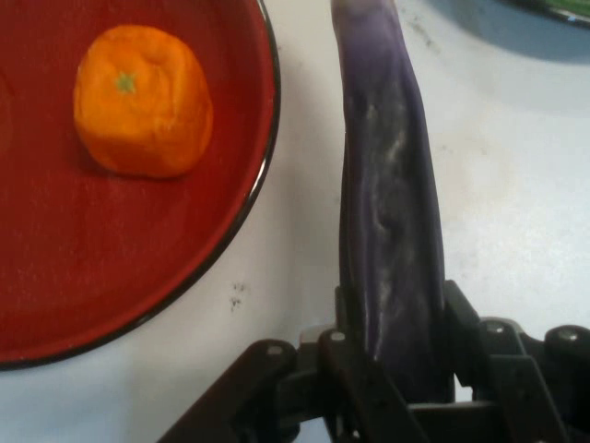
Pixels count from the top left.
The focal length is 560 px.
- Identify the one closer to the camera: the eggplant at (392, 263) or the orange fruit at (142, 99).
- the eggplant
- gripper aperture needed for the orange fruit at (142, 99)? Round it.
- 6 centimeters
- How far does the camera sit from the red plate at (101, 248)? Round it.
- 26 centimeters
